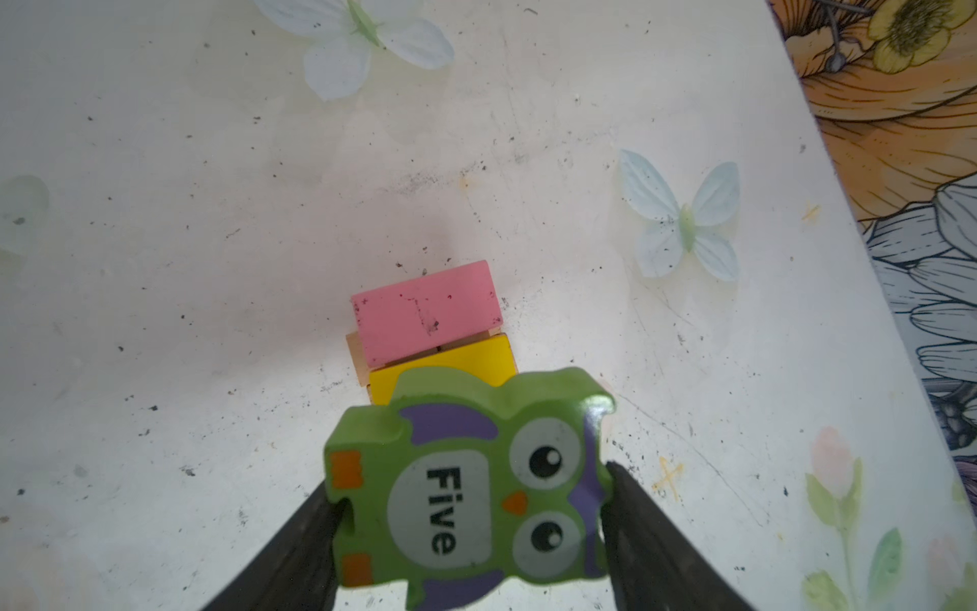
In this photo, which way must the tower travel vertically to reach the green owl block at 465,476: up or down?
Answer: Down
From the camera's view, is my hand to the left of the tower?
Answer: Nope
to bring the tower to the green owl block at 465,476, closer to camera or farther from camera?
Answer: Closer
